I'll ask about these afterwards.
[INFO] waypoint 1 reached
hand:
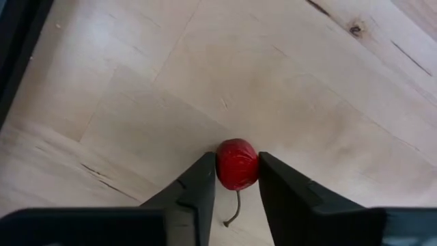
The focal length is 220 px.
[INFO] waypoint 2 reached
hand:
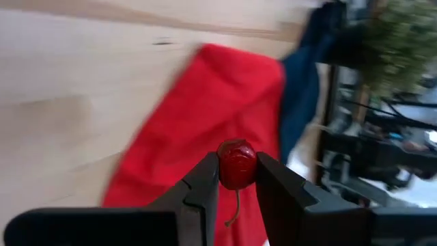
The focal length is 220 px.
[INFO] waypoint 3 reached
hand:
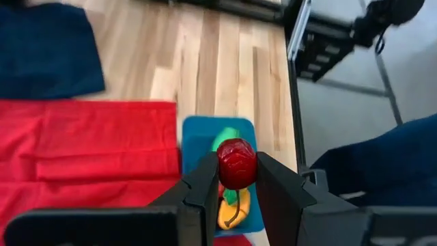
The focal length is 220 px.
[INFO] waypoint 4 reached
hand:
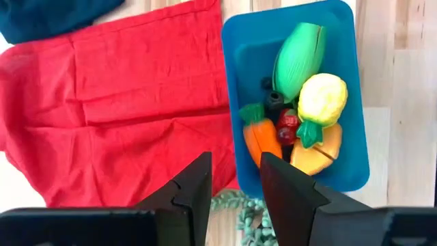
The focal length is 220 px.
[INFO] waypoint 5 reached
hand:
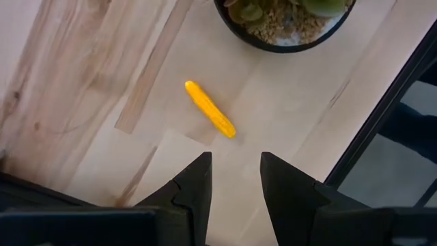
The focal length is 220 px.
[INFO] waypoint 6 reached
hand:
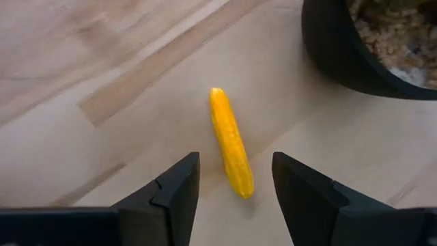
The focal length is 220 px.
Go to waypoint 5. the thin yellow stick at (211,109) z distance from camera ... 20.1 centimeters
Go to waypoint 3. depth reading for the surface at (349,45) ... 64.8 centimeters
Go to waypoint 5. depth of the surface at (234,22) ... 14.2 centimeters
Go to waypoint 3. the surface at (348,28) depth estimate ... 65.6 centimeters
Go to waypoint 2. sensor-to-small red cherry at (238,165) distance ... 9.9 centimeters
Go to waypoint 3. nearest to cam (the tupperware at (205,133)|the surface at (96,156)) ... the surface at (96,156)
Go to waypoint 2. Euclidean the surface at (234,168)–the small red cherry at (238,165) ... 0.2 centimeters
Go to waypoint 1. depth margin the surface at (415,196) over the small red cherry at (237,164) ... 2.8 centimeters
